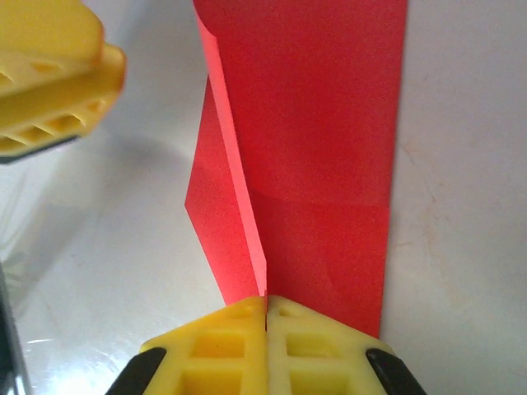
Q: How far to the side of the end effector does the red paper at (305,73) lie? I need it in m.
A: About 0.015 m right, I think.
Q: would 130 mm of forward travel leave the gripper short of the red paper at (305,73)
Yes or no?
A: no
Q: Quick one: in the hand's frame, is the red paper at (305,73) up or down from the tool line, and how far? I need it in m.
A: The gripper should go 0.059 m up.
